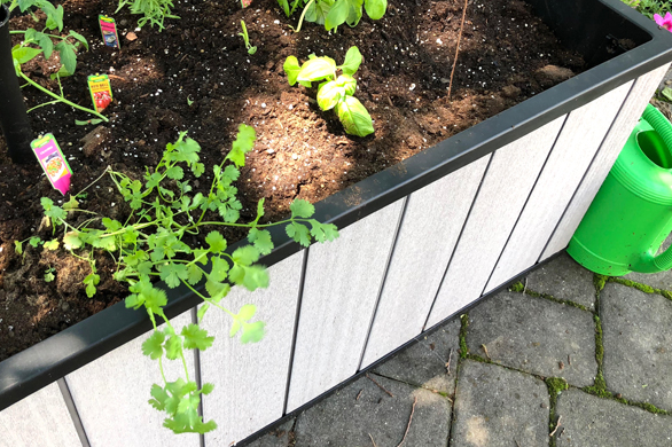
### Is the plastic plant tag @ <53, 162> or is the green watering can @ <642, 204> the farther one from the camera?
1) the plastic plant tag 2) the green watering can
2

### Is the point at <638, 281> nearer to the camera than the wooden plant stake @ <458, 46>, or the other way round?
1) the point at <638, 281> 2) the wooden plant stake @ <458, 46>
2

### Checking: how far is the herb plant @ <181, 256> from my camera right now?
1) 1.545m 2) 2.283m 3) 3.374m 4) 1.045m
4

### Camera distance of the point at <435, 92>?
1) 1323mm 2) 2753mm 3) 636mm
1

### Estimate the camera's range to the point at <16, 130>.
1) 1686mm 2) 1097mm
2

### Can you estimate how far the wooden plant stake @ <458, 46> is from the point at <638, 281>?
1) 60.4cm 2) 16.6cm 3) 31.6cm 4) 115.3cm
1

